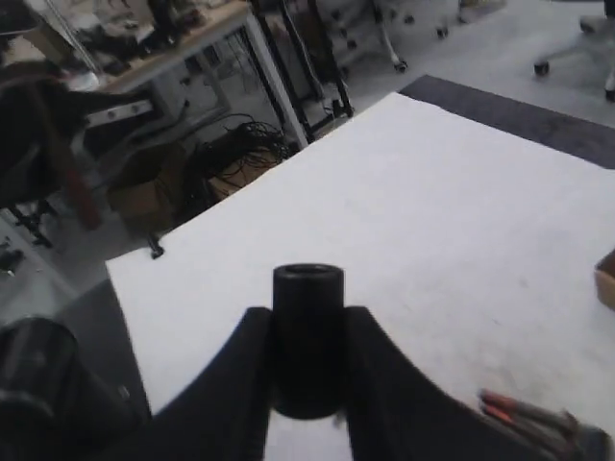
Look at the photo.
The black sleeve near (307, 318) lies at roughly 0.1 meters from the camera.
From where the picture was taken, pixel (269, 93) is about 2.5 meters away.
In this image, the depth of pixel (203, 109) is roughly 3.1 meters.
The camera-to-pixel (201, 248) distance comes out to 0.8 meters.
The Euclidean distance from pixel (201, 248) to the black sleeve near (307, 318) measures 0.7 meters.
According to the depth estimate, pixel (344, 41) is 2.9 meters from the camera.
